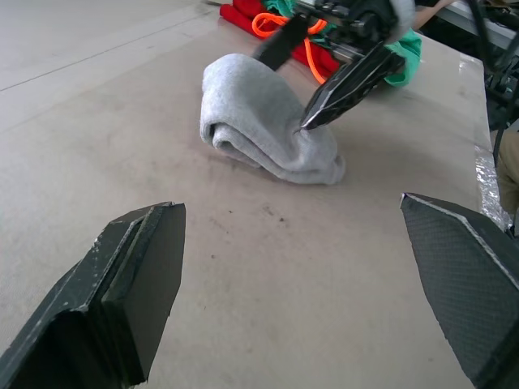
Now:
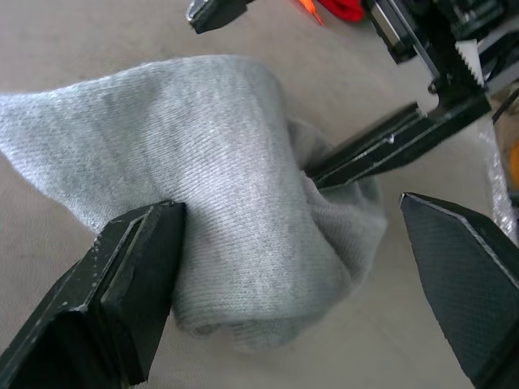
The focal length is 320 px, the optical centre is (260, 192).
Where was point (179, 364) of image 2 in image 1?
[253, 240]
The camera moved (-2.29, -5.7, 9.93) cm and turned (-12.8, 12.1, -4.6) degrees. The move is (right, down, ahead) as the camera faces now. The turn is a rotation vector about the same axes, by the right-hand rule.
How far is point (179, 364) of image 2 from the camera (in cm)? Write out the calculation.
In image 1: (253, 240)
Lens distortion: small
Corrected for the turn = (253, 240) rotated by (12.8, -12.1, 4.6) degrees = (183, 165)
Parallax in y = 165 - 364 = -199 px
Pixels from centre = 165 - 192 = -27 px
Depth = (focal length * move down - pixels from centre * move ahead) / parallax = (320 * (-5.7) - (-27) * 9.93) / (-199) = (-1824 - (-268.11)) / (-199) = -1555.89 / (-199) = 7.8 cm
